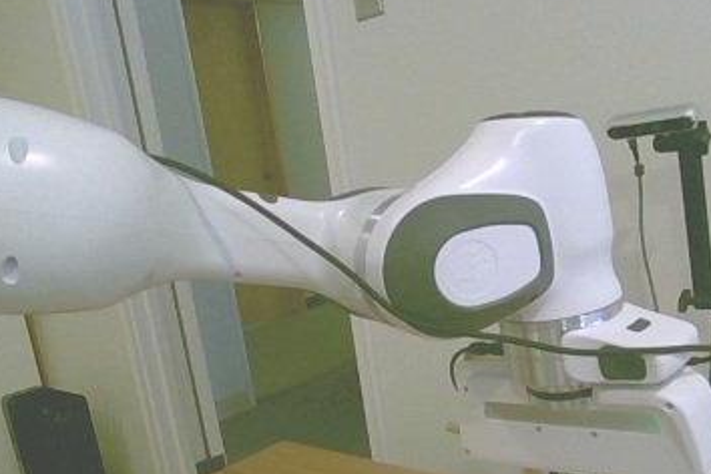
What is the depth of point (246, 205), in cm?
52.2
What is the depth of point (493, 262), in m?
0.463
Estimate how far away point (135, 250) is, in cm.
41.0
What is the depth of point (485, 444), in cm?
61.5
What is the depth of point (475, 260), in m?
0.459
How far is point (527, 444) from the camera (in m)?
0.587
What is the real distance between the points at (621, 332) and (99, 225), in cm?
31.7
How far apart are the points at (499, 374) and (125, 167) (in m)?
0.301
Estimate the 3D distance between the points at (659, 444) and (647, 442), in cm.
0.8
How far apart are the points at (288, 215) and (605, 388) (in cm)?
24.2
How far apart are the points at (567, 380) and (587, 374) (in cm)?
1.5
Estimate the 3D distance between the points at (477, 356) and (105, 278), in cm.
29.8
